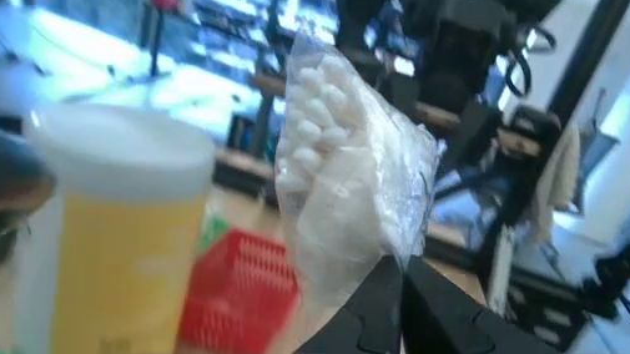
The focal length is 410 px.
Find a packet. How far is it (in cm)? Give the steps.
Pixel: (341, 162)
Edge pixels: (275, 163), (432, 184)
Apparent span = sqrt((432 - 275)^2 + (184 - 163)^2) = 158 px
Real span ≈ 4.6 cm
Depth = focal length * real span / apparent span = 410 * 4.6 / 158 = 11.9 cm
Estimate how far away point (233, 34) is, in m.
4.04
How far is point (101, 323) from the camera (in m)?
0.26
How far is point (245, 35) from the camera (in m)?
4.07
